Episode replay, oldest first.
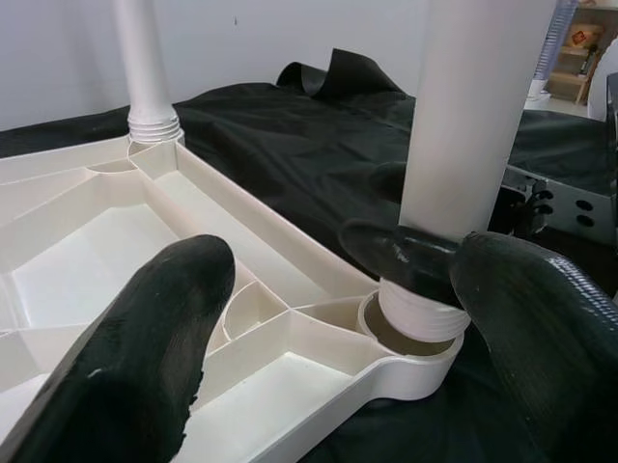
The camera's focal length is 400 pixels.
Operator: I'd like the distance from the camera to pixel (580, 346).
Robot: 6.0 centimetres.
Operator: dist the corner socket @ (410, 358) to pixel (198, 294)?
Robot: 15.9 centimetres.
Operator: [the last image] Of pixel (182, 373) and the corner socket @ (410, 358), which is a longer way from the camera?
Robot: The corner socket @ (410, 358).
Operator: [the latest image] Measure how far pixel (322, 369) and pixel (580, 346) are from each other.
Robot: 17.5 centimetres.
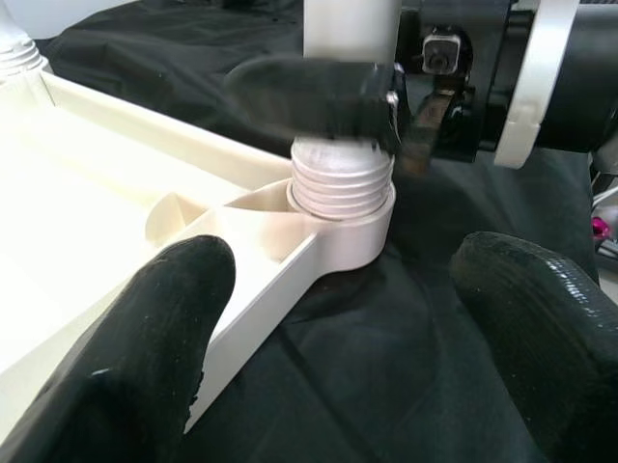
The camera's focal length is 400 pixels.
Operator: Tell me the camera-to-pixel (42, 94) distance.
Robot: 31.7 centimetres.
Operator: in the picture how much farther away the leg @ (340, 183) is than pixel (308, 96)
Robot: 4.0 centimetres.
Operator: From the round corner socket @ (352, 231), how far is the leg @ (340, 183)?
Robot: 3.3 centimetres.
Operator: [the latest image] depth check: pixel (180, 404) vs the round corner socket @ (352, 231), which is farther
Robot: The round corner socket @ (352, 231).
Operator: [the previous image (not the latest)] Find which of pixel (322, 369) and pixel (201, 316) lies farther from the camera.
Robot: Pixel (322, 369).
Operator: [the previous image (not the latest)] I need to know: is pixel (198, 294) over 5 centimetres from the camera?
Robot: Yes.
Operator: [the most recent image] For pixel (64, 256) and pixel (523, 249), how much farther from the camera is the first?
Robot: 14.8 centimetres.
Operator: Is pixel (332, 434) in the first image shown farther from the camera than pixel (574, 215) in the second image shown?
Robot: No.
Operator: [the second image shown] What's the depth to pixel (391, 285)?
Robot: 22.6 centimetres.
